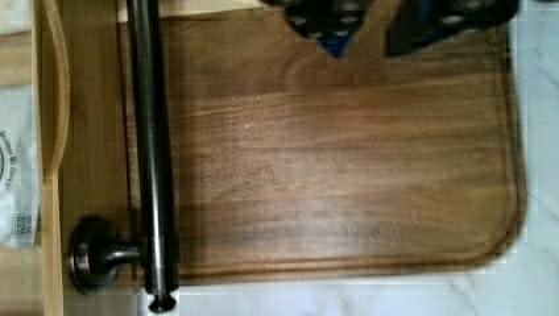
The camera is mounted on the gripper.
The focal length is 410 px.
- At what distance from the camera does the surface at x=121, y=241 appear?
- 26.6 centimeters
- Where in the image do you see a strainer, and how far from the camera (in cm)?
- I don't see a strainer.
